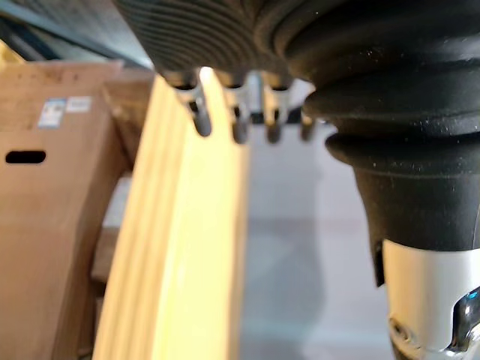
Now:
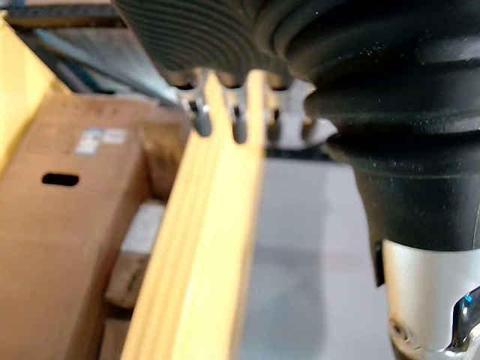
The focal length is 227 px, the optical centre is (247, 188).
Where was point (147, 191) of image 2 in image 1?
[123, 163]
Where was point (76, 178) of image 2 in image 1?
[43, 154]
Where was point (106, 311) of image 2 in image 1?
[95, 289]
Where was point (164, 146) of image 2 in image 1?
[135, 111]
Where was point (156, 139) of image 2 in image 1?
[125, 104]
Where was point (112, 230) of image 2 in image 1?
[88, 206]
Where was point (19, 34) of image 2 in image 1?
out of view
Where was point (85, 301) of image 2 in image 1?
[69, 281]
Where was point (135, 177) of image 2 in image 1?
[108, 148]
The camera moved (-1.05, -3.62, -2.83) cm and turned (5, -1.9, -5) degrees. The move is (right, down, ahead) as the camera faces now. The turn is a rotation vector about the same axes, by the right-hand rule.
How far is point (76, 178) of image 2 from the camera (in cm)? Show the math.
Same point in image 1: (43, 154)
Lens distortion: small
Corrected for the turn = (43, 154) rotated by (-5, 1.9, 5) degrees = (61, 158)
Parallax in y = 158 − 178 = -20 px
Pixels from centre = 158 − 188 = -30 px
Depth = (focal length × move down − pixels from centre × move ahead) ÷ parallax = (227 × (-3.62) − (-30) × (-2.83)) ÷ (-20) = (-821.74 − 84.9) ÷ (-20) = -906.64 ÷ (-20) = 45.3 cm
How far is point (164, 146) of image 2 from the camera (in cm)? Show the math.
Same point in image 1: (135, 111)
Lens distortion: small
Corrected for the turn = (135, 111) rotated by (-5, 1.9, 5) degrees = (153, 125)
Parallax in y = 125 − 146 = -21 px
Pixels from centre = 125 − 188 = -63 px
Depth = (focal length × move down − pixels from centre × move ahead) ÷ parallax = (227 × (-3.62) − (-63) × (-2.83)) ÷ (-21) = (-821.74 − 178.29) ÷ (-21) = -1000.03 ÷ (-21) = 47.6 cm
